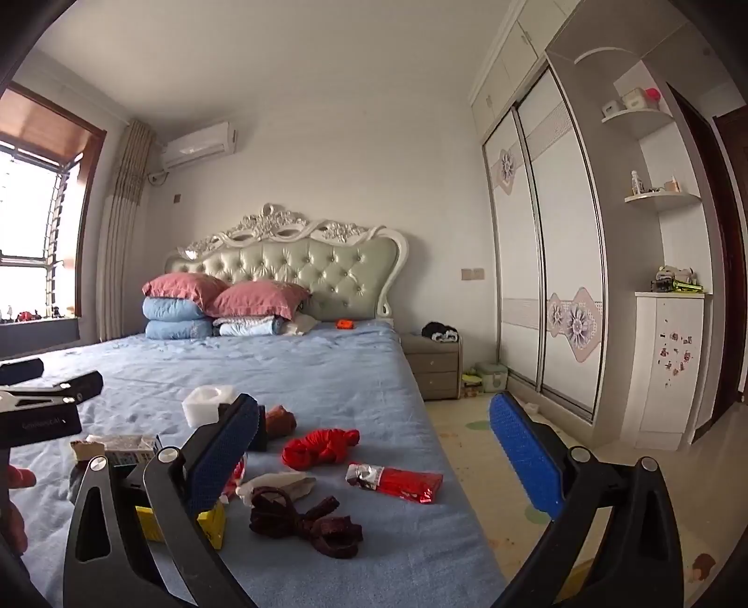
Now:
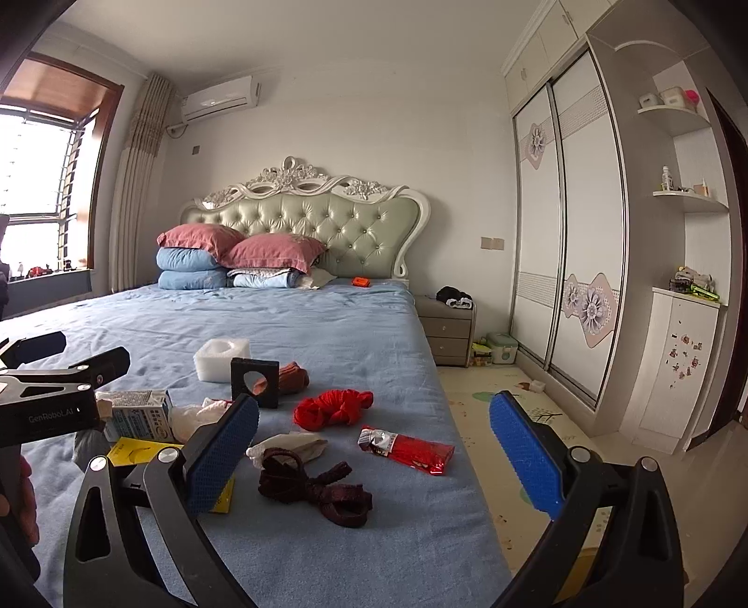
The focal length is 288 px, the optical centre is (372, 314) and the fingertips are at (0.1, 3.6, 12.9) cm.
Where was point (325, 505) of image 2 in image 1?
[316, 539]
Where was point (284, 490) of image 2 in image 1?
[274, 527]
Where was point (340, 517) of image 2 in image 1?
[330, 549]
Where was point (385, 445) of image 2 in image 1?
[372, 479]
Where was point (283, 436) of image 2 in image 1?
[271, 475]
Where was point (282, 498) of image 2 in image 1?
[273, 534]
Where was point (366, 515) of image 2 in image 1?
[356, 546]
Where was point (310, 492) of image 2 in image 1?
[300, 527]
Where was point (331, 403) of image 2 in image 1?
[317, 442]
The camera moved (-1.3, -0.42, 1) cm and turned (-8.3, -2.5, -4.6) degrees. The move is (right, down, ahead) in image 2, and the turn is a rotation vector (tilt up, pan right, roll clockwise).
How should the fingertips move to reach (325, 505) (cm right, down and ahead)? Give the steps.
In image 1: (316, 539)
Lens distortion: too large to triangulate
Depth by eye ≈ 19.7 cm
Right of the camera ≈ -3.8 cm
Down from the camera ≈ 15.7 cm
From the fingertips = (right, down, depth) − fingertips = (-3.8, 15.7, 19.7) − (0.1, 3.6, 12.9) = (-3.9, 12.1, 6.8) cm
Would closing now pinch that exact spot? no
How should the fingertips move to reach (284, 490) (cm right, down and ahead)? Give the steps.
In image 1: (274, 527)
Lens distortion: too large to triangulate
Depth by eye ≈ 20.3 cm
Right of the camera ≈ -7.5 cm
Down from the camera ≈ 14.9 cm
From the fingertips = (right, down, depth) − fingertips = (-7.5, 14.9, 20.3) − (0.1, 3.6, 12.9) = (-7.6, 11.3, 7.4) cm
Would closing now pinch that exact spot? no
